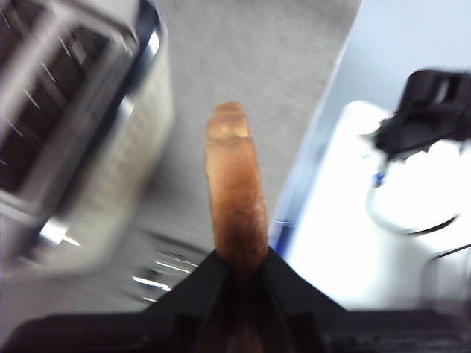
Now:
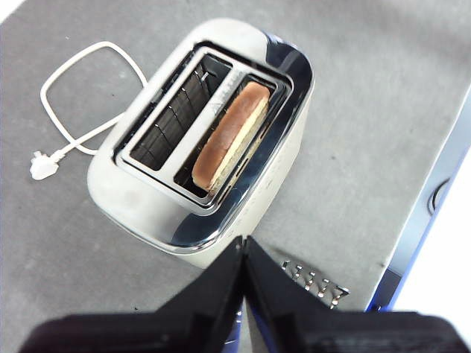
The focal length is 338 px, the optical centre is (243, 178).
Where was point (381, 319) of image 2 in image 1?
on the gripper
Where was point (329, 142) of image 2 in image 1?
[205, 108]
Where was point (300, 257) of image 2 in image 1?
[178, 237]
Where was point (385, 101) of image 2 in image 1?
[263, 63]
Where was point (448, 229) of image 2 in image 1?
[323, 192]
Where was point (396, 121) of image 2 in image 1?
[274, 84]
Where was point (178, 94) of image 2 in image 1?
out of view
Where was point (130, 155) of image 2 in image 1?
out of view
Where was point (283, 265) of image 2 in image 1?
[159, 249]
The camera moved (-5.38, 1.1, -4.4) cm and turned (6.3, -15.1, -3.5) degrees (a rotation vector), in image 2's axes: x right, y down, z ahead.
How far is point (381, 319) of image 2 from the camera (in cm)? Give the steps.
In image 1: it moves with the camera, so can't triangulate
Estimated depth ≈ 5.6 cm
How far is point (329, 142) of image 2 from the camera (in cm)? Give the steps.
In image 1: (205, 108)
Lens distortion: small
With the camera's turn undone = (205, 108) rotated by (-6.3, 15.1, 3.5) degrees = (298, 146)
Parallax in x = 298 - 329 = -31 px
Pixels from centre = 298 - 243 = 55 px
Depth = (focal length · move right - pixels from centre · move ahead) / parallax = (338 · (-5.38) - 55 · (-4.4)) / (-31) = (-1818.44 - (-242)) / (-31) = -1576.44 / (-31) = 50.9 cm
